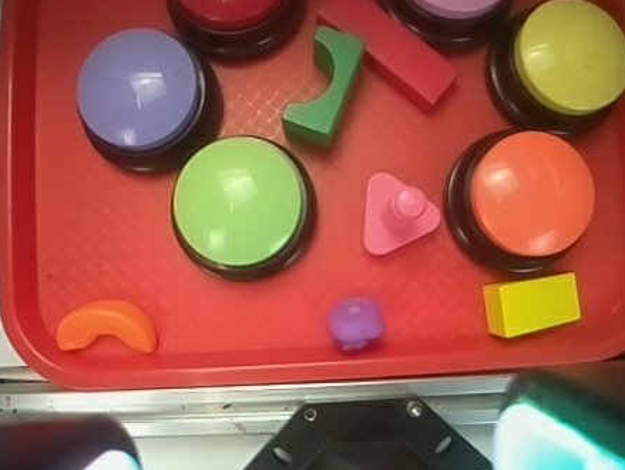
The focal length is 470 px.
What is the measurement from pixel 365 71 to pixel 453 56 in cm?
5.7

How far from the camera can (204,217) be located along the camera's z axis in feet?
0.85

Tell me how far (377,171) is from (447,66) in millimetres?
74

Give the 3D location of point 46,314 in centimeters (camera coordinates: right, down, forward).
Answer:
(-16.4, 4.8, 28.4)

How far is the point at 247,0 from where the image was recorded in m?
0.28

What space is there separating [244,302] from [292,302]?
0.03 m

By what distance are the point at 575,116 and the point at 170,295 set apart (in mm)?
264

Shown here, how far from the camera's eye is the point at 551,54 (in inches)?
10.43

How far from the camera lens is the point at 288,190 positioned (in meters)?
0.26

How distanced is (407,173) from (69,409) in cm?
25.5

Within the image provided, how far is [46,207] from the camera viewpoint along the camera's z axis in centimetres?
29.2

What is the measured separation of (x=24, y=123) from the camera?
0.29 meters

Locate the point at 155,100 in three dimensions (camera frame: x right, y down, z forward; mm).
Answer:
(-86, -74, 264)

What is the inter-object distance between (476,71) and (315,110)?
0.369ft

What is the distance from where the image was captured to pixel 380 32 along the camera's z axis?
0.29 m

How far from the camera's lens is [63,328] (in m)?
0.27

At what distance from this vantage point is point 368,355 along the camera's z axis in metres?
0.27

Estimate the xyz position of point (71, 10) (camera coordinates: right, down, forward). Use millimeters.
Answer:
(-156, -146, 308)
